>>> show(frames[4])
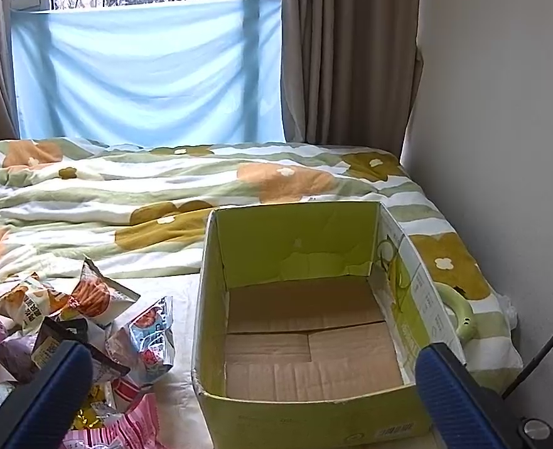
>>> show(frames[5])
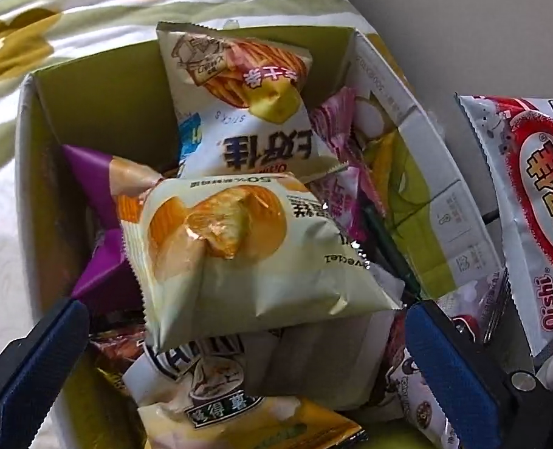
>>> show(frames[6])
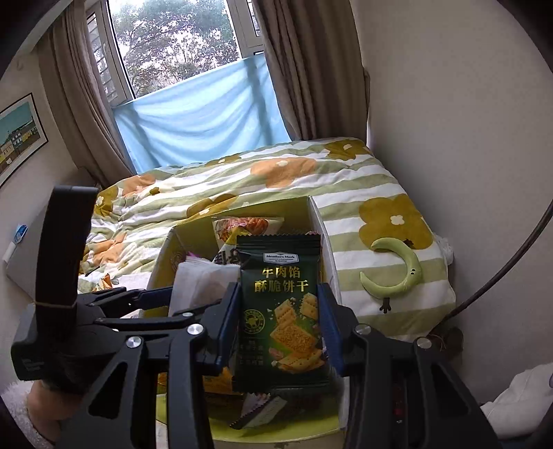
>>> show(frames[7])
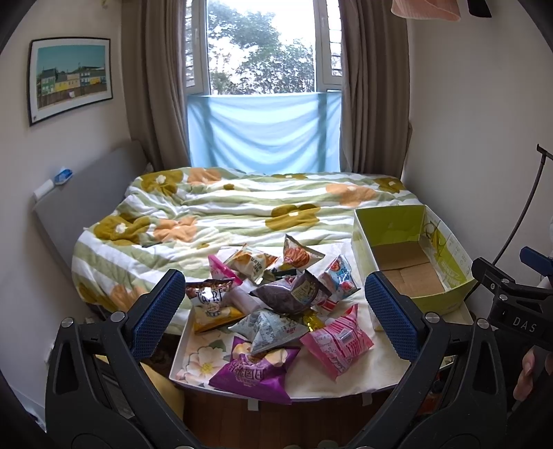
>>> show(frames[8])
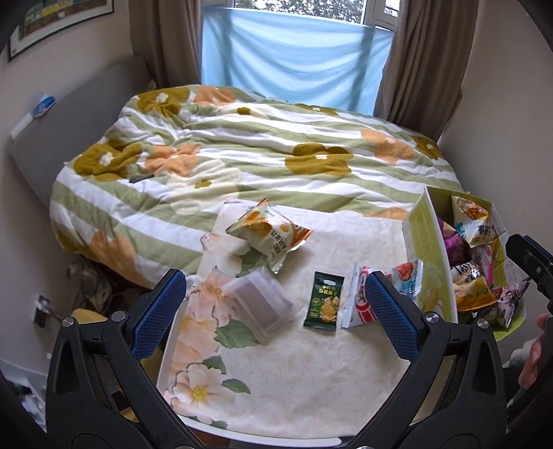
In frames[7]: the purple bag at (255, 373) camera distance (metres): 0.3
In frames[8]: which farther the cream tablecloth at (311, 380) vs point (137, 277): point (137, 277)
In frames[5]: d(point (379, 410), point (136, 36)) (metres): 0.7
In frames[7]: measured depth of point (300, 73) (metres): 1.4
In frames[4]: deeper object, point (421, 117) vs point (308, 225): point (421, 117)
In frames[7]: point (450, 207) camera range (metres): 0.9
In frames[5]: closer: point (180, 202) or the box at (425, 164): point (180, 202)
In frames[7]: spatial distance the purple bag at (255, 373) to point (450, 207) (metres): 1.3
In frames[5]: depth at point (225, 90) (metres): 0.2
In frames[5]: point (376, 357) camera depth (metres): 0.2
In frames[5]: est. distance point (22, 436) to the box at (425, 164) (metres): 0.3
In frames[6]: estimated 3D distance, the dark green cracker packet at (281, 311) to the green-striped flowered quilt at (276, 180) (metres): 0.9
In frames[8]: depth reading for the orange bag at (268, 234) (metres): 0.3
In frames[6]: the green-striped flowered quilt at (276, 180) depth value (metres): 0.9
